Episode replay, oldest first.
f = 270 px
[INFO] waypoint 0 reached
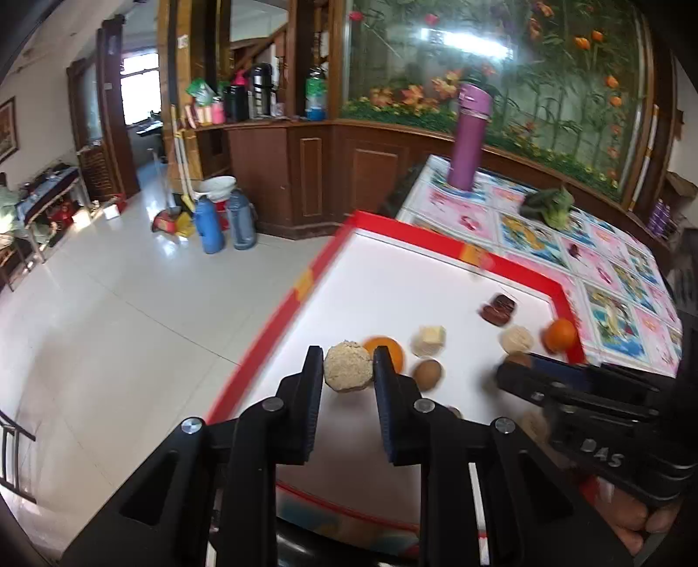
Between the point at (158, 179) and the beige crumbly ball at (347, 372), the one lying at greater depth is the point at (158, 179).
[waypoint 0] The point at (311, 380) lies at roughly 9.2 centimeters from the camera.
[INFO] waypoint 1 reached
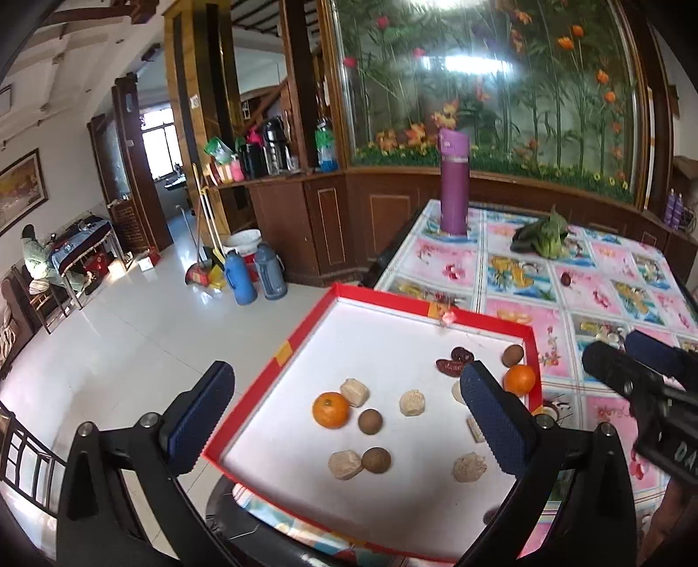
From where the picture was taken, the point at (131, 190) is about 242.1 centimeters away.
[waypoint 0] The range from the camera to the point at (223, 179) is 155.4 centimeters.
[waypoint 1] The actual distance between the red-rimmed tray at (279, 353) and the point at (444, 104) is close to 136.7 centimeters.
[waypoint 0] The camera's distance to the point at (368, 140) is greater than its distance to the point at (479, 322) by 101.1 centimeters.
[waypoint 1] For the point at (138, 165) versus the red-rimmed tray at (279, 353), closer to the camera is the red-rimmed tray at (279, 353).
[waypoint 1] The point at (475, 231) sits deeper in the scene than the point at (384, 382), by 29.3 centimeters.
